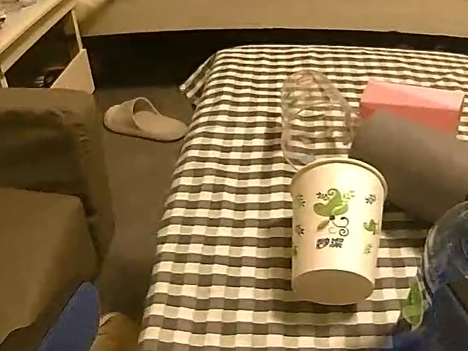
Would you need to subtract from the white paper cup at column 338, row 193's x-coordinate to reach the centre's x?
Yes.
In a horizontally flipped, selfie-style version of this photo, is the white paper cup on the right or left?
Left.
